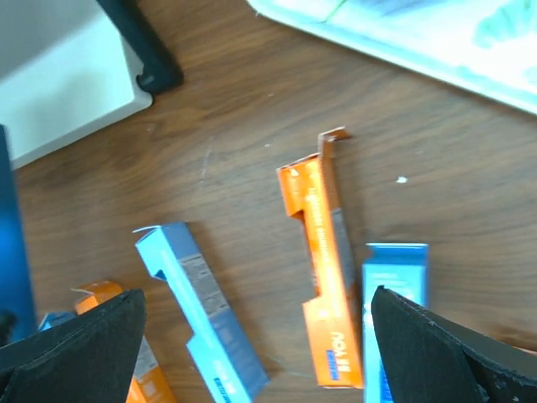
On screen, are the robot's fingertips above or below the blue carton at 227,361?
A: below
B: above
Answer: B
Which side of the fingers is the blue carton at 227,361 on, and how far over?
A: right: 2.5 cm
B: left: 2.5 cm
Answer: B
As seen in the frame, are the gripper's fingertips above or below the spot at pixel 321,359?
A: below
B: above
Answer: B
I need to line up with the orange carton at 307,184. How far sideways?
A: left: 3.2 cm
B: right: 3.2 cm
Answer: B
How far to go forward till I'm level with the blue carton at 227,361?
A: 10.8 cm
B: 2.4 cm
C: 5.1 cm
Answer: C
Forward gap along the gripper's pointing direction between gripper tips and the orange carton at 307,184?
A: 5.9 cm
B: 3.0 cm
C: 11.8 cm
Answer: C
